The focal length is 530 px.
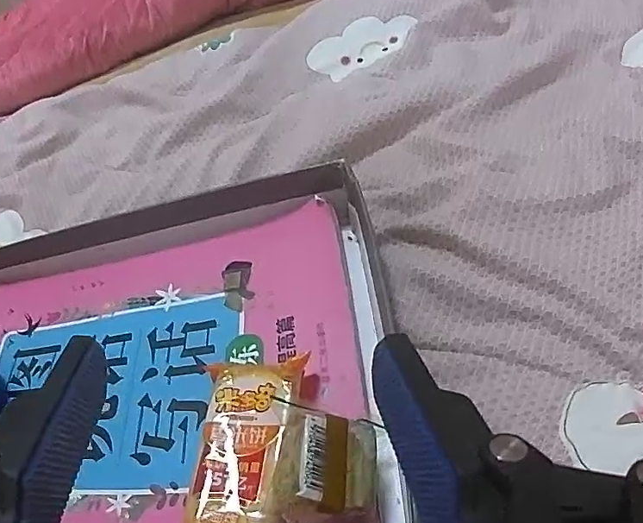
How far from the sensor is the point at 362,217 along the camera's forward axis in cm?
27.4

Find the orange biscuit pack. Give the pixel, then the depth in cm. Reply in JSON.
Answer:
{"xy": [250, 467], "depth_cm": 18.8}

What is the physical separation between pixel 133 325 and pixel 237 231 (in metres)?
0.085

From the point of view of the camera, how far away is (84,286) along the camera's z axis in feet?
1.047

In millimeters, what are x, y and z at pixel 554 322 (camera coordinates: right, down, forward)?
(106, 29, 223)

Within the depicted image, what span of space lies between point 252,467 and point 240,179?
0.210 m

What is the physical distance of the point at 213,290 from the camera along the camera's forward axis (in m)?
0.292

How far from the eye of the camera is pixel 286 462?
17.4 centimetres

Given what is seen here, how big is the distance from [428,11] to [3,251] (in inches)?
15.56

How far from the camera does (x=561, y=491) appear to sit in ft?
0.249

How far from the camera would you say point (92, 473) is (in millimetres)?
220

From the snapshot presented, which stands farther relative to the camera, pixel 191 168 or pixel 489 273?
pixel 191 168

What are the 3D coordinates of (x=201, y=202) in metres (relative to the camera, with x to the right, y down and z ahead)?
(-0.072, -0.035, 0.313)

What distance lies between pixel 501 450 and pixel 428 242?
0.195 metres

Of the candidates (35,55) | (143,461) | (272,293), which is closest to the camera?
(143,461)

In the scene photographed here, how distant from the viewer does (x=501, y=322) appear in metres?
0.231

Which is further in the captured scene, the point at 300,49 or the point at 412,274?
the point at 300,49

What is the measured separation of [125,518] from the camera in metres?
0.202

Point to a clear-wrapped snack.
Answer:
[336,458]
